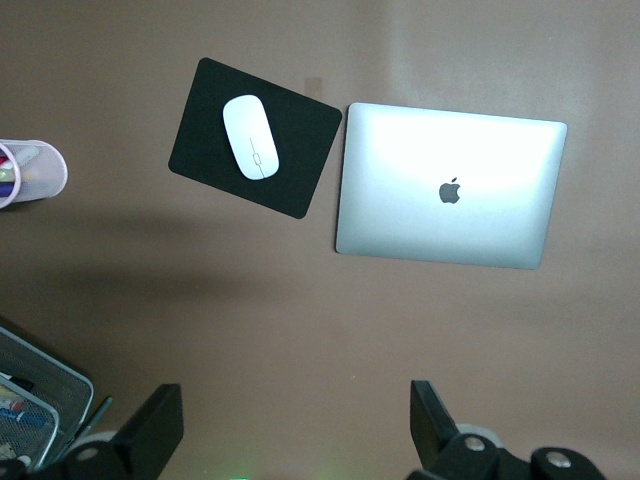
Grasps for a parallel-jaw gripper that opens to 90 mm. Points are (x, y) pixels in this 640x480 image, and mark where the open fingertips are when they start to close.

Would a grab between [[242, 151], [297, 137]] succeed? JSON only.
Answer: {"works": false, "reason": "finger_hits_object"}

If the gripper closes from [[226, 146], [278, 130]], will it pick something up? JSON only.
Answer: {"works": true}

